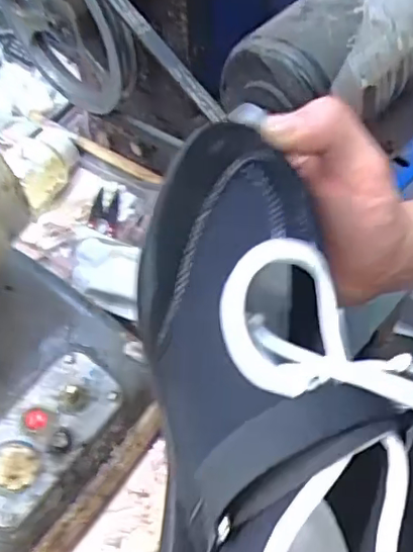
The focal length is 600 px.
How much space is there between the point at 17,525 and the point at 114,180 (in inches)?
11.51

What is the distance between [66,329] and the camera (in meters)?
0.391

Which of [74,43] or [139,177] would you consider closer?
[74,43]

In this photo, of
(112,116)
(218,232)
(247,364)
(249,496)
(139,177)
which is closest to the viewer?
(249,496)

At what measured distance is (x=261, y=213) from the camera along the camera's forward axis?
244mm

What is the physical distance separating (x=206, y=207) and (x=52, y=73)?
266mm

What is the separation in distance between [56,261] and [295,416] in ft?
1.105

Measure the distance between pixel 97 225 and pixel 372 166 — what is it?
0.894 feet

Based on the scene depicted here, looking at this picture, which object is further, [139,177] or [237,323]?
[139,177]

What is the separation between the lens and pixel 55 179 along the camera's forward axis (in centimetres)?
51.5

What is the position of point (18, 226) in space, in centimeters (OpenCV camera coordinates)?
(-10.3, -2.6, 34.0)

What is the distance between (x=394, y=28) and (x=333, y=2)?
41 mm

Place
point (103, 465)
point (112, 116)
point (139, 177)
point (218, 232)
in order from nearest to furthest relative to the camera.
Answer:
point (218, 232) < point (103, 465) < point (112, 116) < point (139, 177)

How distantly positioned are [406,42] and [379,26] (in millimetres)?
25

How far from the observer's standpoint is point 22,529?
34.1cm

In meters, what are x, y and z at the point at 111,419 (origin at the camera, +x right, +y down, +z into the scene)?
(-0.060, 0.090, 0.375)

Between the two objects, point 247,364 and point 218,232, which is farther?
point 218,232

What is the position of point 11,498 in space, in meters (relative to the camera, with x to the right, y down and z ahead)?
(-0.112, 0.128, 0.338)

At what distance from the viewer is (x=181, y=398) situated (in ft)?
0.775

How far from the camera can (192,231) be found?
23.7 centimetres

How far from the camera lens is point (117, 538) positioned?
0.377 m

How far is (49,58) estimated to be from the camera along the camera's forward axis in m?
0.453

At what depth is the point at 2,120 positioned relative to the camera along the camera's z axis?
23.25 inches
